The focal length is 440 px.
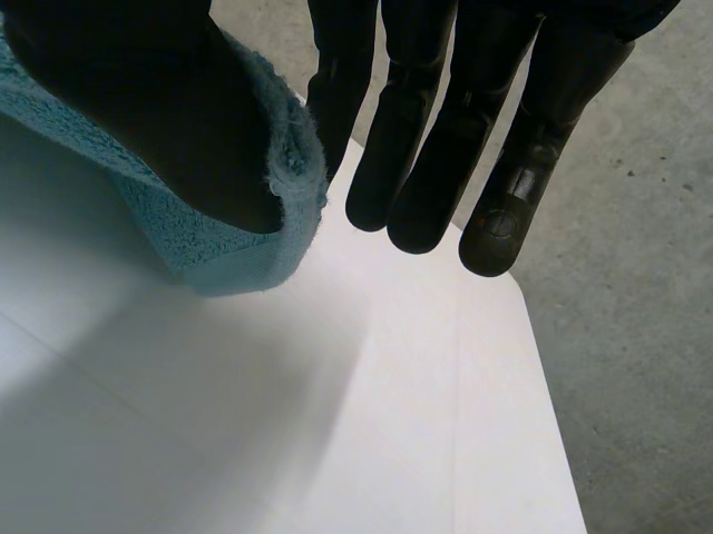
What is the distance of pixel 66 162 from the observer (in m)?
0.235

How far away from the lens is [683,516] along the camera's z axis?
790mm

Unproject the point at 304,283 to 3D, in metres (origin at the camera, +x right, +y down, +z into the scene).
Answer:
(-0.032, 0.014, 0.300)

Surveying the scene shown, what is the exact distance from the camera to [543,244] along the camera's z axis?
0.650 m

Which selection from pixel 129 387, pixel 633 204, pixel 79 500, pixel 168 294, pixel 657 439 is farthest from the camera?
pixel 657 439

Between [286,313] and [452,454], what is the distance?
13.6cm

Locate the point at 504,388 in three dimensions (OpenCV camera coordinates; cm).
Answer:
(13.3, 11.0, 38.3)

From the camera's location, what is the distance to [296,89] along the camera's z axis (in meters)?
0.634

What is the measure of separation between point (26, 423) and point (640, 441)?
0.891 m

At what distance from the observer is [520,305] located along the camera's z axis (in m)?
0.589

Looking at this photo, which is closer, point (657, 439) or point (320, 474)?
point (320, 474)

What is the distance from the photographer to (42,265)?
0.186 m

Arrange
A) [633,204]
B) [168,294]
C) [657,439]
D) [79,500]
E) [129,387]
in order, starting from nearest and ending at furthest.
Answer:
[79,500]
[129,387]
[168,294]
[633,204]
[657,439]

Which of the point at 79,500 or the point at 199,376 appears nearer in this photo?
the point at 79,500

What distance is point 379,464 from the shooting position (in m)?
0.227

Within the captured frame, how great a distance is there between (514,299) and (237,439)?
479 millimetres

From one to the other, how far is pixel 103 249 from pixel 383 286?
219 millimetres

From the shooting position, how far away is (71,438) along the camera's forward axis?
0.486 ft

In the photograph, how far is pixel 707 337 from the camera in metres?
0.650

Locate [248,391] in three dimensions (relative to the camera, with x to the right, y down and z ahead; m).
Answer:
(-0.049, 0.061, 0.209)

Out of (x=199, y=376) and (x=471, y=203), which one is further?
(x=471, y=203)

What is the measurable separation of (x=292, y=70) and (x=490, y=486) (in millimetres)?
572

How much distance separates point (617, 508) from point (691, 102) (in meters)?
0.722
